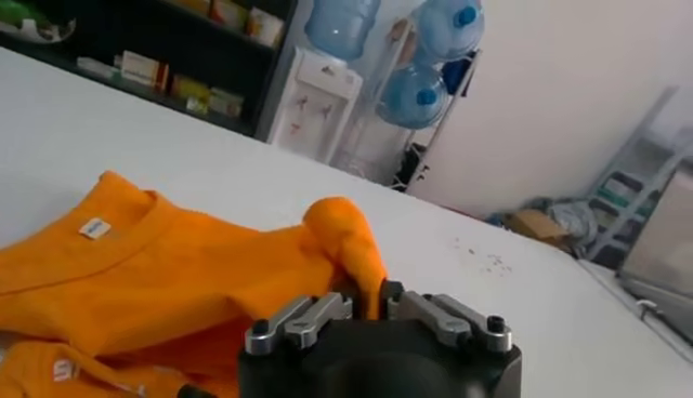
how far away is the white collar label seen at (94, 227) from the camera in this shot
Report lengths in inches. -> Roughly 10.3 inches.
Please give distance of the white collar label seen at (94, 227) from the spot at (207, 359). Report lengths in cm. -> Estimated: 13.5 centimeters.
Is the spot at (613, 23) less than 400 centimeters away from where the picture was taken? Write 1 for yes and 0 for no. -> 1
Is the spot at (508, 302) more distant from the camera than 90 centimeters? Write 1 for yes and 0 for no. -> 0
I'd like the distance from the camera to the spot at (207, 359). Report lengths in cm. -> It's about 21.7 centimeters away.
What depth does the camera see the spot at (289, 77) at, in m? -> Close to 1.392 meters.
